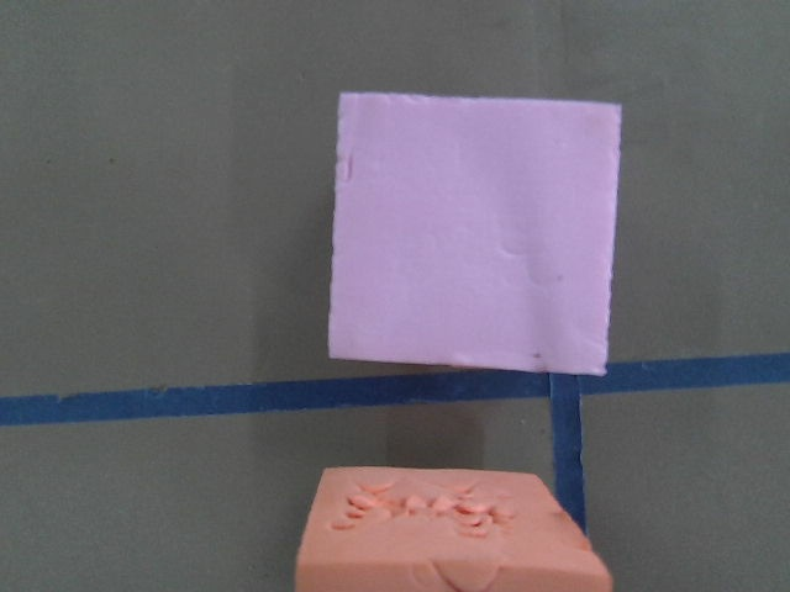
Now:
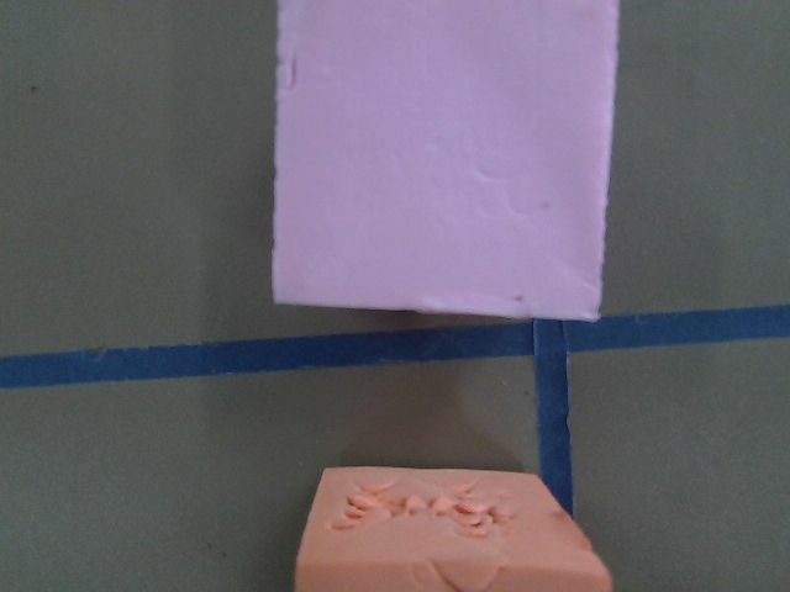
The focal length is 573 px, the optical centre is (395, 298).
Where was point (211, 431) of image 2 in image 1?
[258, 462]
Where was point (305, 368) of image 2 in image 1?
[343, 406]
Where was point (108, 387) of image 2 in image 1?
[167, 422]
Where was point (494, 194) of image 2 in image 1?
[516, 268]
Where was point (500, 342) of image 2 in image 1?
[519, 385]
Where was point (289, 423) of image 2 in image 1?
[328, 456]
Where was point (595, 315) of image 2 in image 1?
[603, 370]
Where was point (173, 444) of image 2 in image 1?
[224, 474]
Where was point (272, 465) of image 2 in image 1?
[312, 494]
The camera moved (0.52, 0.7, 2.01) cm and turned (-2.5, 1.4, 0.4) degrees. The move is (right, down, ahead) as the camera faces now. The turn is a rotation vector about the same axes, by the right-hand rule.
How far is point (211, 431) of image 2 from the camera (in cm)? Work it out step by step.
Match in image 1: (258, 462)
Lens distortion: small
With the camera's turn undone = (258, 462) rotated by (2.5, -1.4, -0.4) degrees = (246, 437)
Parallax in x = 246 − 211 = 35 px
Pixels from centre = 246 − 395 = -149 px
Depth = (focal length × move right − pixels from centre × move ahead) / parallax = (573 × 0.52 − (-149) × 2.01) / 35 = (297.96 − (-299.49)) / 35 = 597.45 / 35 = 17.1 cm
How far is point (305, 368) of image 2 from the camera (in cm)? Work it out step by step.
Match in image 1: (343, 406)
Lens distortion: small
With the camera's turn undone = (343, 406) rotated by (2.5, -1.4, -0.4) degrees = (330, 381)
Parallax in x = 330 − 305 = 25 px
Pixels from centre = 330 − 395 = -65 px
Depth = (focal length × move right − pixels from centre × move ahead) / parallax = (573 × 0.52 − (-65) × 2.01) / 25 = (297.96 − (-130.65)) / 25 = 428.61 / 25 = 17.1 cm
